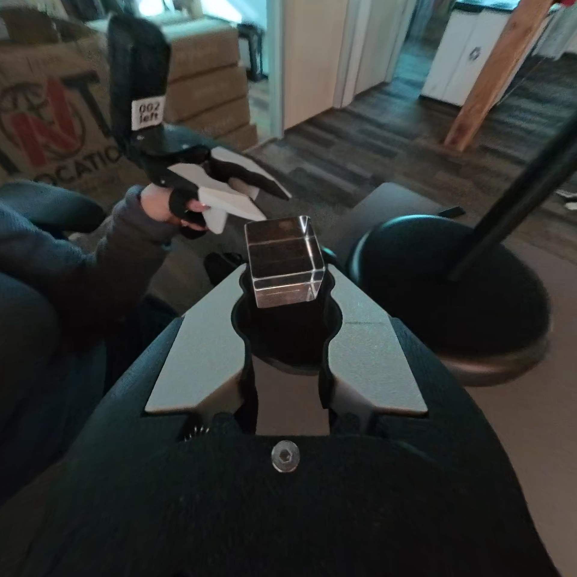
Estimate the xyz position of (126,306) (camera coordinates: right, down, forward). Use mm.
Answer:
(-257, 29, 385)

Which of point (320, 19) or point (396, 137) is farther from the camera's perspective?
point (396, 137)

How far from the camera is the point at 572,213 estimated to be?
1.771m

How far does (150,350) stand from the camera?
0.080 meters

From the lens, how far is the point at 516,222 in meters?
0.216

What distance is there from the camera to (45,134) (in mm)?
1213

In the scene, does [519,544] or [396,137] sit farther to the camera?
[396,137]

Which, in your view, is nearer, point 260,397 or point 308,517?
point 308,517

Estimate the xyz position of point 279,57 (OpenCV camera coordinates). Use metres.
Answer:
(-0.065, -1.691, 1.773)

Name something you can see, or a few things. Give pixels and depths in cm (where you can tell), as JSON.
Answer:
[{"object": "clear acrylic cube", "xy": [282, 265]}, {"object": "brown table", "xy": [515, 437], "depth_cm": 23.0}]

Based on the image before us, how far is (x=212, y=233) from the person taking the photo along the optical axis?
59.91 inches

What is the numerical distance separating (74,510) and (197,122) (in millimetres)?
2106

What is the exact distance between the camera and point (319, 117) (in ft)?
8.350

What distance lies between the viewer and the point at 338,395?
7.1cm

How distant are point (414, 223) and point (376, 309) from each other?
31.0cm

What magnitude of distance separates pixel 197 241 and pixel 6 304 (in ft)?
4.276

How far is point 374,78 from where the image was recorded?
9.799 ft

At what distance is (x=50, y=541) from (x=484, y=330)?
0.330 metres
